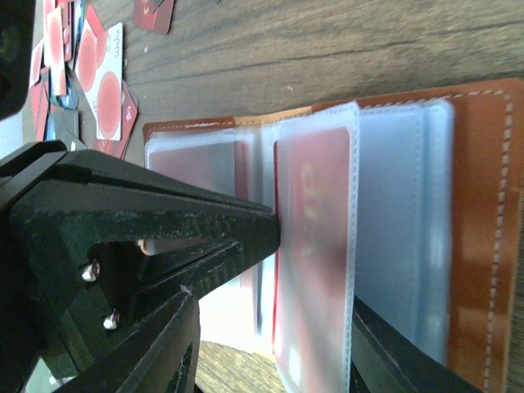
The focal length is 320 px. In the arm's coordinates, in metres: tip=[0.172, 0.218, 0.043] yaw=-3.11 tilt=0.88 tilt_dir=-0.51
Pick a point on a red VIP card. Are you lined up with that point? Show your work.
Red VIP card: at (157, 20)
Spot straight below the gripper: (292, 301)
Offset right in the picture ≈ -0.121 m
Offset up in the picture ≈ 0.139 m
Picture right, in the arm's axes = (cos(yaw), sin(yaw)) = (cos(-3.11), sin(-3.11)) = (-1.000, -0.032)
Picture up, in the arm's axes = (-sin(yaw), cos(yaw)) = (0.032, -1.000)
Move = offset right × picture right + offset up × picture up = -0.121 × (-1.000, -0.032) + 0.139 × (0.032, -1.000) = (0.125, -0.135) m
Goal = tip + move = (0.172, 0.218) + (0.125, -0.135) = (0.297, 0.083) m
Distance to move = √(0.125² + (-0.135)²) = 0.184 m
Lined up (within 0.02 m)? 0.184 ≥ 0.02, so no
